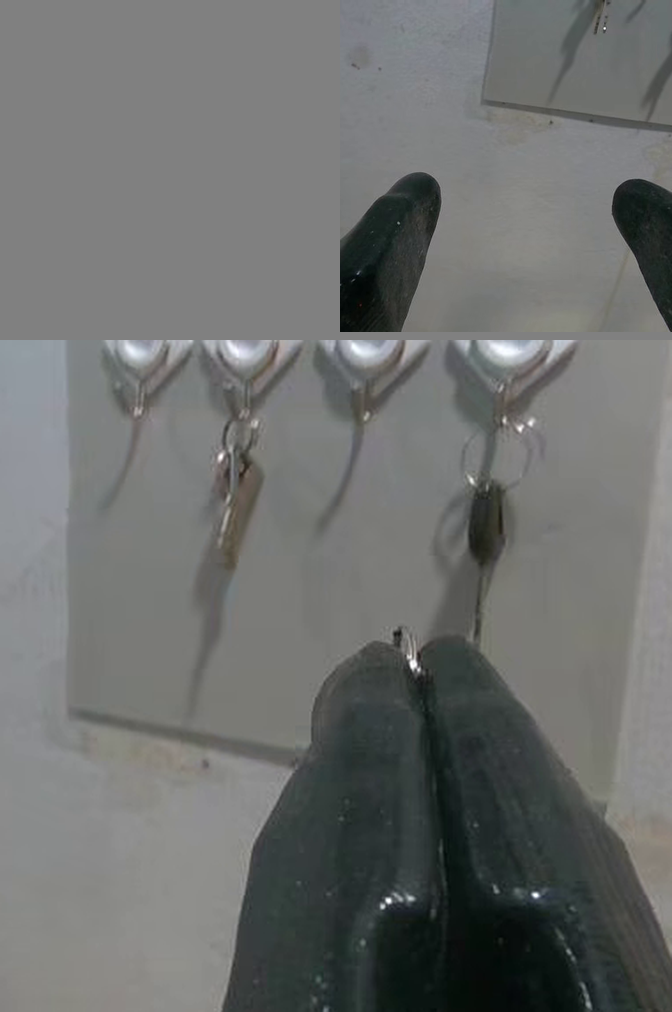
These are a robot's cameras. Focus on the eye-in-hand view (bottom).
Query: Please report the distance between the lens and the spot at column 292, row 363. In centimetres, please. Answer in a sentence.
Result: The camera is separated from the spot at column 292, row 363 by 32.5 cm.
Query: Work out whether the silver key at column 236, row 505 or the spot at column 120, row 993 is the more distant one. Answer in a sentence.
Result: As for the silver key at column 236, row 505 and the spot at column 120, row 993, the farther away is the spot at column 120, row 993.
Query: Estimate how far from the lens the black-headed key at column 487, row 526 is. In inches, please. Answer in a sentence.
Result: The black-headed key at column 487, row 526 appears at a camera distance of 11.4 in.
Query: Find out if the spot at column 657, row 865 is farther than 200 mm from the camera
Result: yes
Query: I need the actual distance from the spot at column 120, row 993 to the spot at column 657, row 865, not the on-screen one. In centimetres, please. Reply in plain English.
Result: Straight-line distance, the spot at column 120, row 993 to the spot at column 657, row 865: 32.1 cm.
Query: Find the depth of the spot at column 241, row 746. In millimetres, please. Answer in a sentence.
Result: The distance between the lens and the spot at column 241, row 746 is 379 mm.
